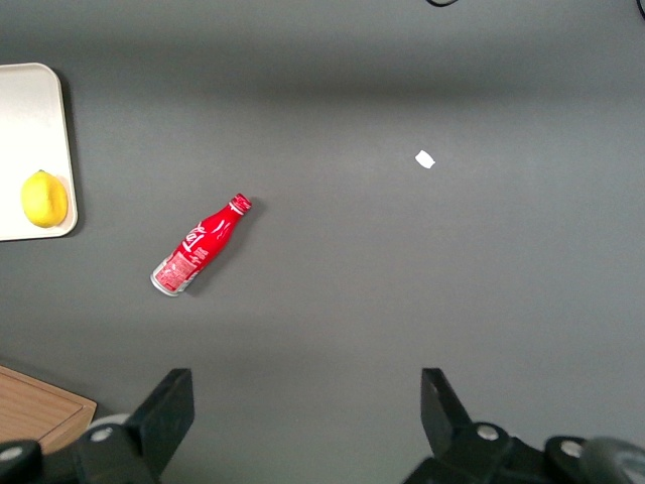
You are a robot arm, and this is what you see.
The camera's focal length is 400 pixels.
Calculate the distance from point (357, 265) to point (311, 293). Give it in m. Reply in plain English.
From point (357, 265) to point (311, 293) it is 0.080 m.
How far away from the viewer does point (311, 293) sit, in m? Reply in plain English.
The camera sees point (311, 293) at a depth of 0.604 m.
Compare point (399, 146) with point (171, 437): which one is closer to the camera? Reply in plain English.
Weighing point (399, 146) against point (171, 437) for camera distance, the nearer is point (171, 437).
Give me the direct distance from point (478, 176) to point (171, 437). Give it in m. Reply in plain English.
distance from point (478, 176) to point (171, 437) is roughly 0.552 m
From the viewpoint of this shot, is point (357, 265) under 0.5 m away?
no
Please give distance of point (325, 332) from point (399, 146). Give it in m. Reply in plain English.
The direct distance between point (325, 332) and point (399, 146) works out to 0.298 m.
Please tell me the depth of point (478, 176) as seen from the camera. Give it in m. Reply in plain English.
From the lens, point (478, 176) is about 0.583 m away.
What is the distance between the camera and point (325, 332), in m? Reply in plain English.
The estimated depth of point (325, 332) from the camera is 0.610 m.
